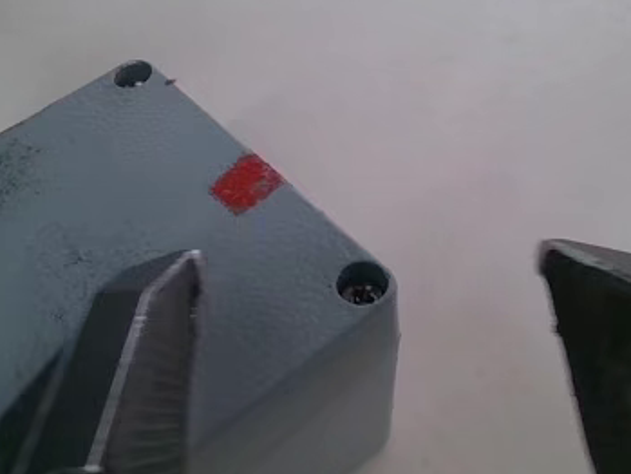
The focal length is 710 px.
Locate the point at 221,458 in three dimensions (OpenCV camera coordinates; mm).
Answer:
(-14, 33, 103)

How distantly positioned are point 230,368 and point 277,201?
3.3 cm

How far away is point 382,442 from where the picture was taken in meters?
0.15

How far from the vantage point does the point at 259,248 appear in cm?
11.7

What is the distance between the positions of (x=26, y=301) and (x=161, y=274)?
1.45 inches

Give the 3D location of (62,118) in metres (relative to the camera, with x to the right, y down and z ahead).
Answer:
(-0.051, -0.024, 0.140)

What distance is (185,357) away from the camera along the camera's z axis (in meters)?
0.10

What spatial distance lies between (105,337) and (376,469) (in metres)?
0.09

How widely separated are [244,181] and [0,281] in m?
0.04

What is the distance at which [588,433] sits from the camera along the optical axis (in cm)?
8.7

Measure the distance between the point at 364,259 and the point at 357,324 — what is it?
0.039ft

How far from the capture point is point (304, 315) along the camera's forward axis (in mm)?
108

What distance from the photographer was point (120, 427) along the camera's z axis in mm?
64

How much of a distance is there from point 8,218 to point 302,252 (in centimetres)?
5.4

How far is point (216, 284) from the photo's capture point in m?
0.11

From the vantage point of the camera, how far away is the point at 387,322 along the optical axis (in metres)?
0.12

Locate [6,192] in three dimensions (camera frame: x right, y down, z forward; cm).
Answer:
(-5.7, -0.8, 12.9)

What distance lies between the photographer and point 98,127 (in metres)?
0.14
